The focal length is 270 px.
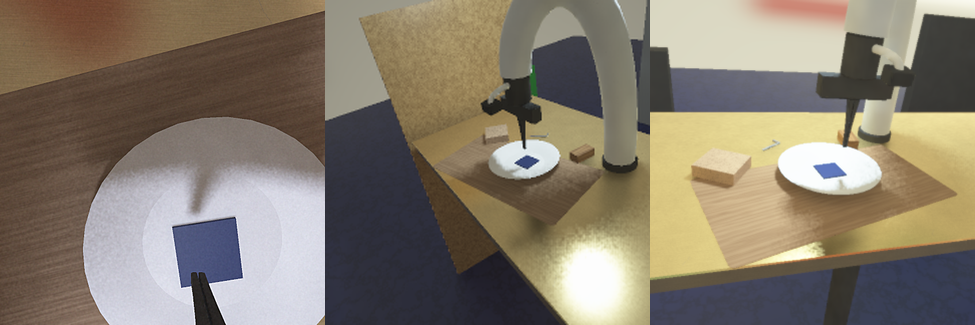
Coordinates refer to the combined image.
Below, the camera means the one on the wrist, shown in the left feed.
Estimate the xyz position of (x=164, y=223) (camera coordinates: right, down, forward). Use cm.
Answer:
(0.2, 5.3, 22.8)

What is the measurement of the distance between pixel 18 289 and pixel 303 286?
249 mm

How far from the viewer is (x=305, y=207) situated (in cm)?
22.2

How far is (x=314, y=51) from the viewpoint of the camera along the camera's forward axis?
219mm

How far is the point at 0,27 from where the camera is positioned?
21.0 centimetres

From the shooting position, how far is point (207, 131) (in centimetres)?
20.4

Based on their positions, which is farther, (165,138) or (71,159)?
(71,159)

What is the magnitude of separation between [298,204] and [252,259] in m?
0.06

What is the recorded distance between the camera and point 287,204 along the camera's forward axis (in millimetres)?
226

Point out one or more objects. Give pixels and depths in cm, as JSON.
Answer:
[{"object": "plate", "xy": [205, 190], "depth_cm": 22.6}, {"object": "tile", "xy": [208, 251], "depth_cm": 22.9}]

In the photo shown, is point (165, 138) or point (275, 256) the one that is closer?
point (165, 138)

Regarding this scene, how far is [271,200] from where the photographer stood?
0.23m

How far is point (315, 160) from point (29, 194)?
23.4 centimetres

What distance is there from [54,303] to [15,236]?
2.78 inches

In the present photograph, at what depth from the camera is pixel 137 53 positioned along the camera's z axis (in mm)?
215

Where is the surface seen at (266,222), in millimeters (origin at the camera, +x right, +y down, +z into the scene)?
(90, 52, 231)

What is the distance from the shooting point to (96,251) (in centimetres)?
21.3
